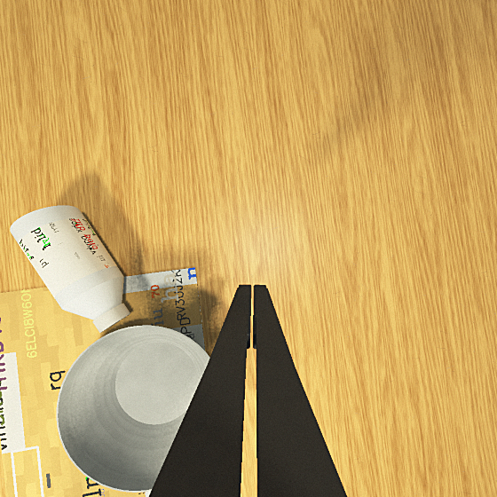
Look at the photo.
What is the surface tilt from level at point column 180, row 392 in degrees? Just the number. 0
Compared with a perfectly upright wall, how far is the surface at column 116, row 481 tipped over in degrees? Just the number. 23
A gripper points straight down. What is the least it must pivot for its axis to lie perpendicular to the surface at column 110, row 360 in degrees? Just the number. 48
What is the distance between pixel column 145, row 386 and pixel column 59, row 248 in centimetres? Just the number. 17.1
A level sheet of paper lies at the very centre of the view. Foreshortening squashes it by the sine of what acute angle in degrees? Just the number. 85
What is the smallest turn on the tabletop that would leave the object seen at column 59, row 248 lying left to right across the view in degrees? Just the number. 57
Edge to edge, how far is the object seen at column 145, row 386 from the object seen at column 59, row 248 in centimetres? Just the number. 0.5
